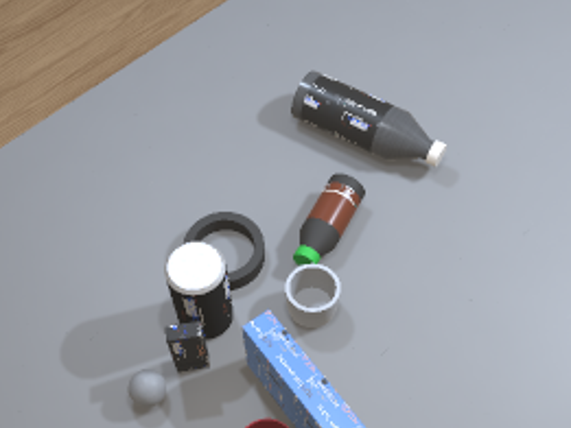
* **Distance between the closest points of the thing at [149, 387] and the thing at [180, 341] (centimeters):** 1.9
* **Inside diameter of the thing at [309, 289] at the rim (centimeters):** 5.3
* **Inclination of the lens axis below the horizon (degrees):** 56
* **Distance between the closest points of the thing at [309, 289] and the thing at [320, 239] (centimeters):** 1.0
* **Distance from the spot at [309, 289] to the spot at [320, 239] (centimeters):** 6.2
